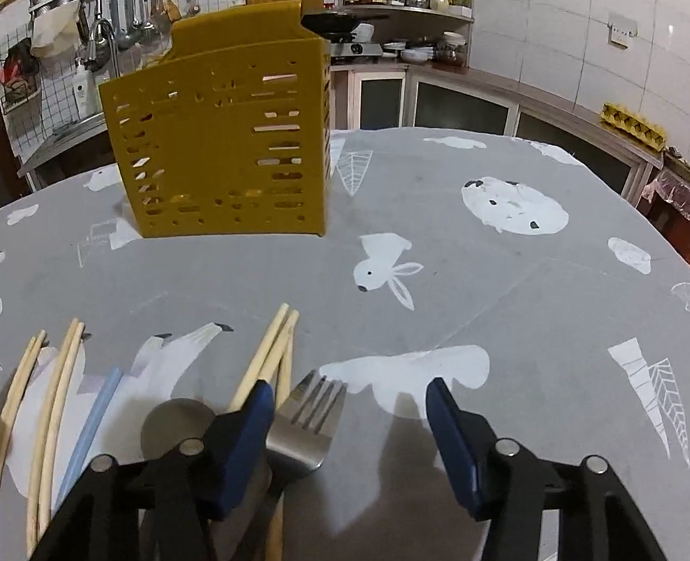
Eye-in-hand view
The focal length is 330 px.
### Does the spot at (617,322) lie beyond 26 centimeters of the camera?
No.

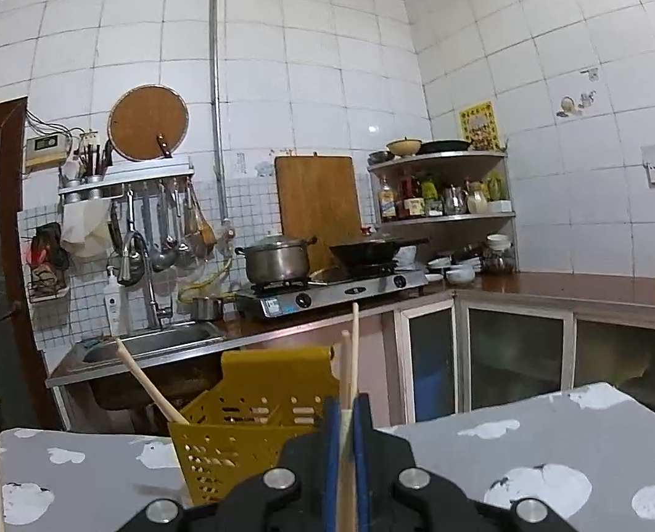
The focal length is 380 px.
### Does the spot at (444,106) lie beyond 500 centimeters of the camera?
No.

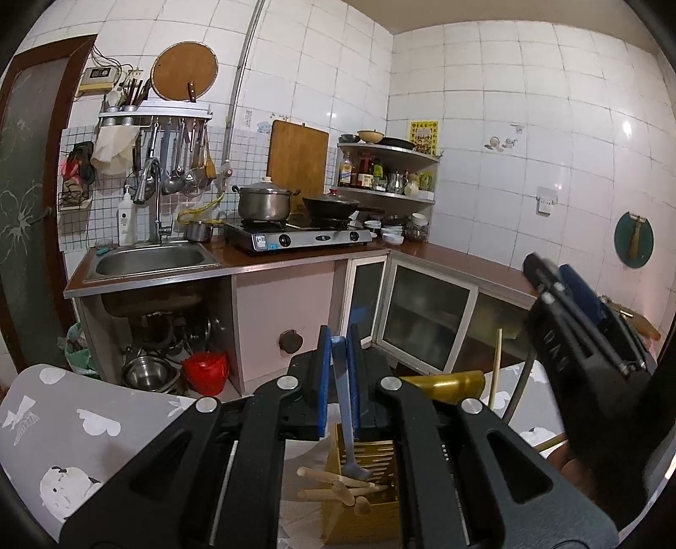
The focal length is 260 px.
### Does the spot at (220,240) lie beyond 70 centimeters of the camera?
Yes.

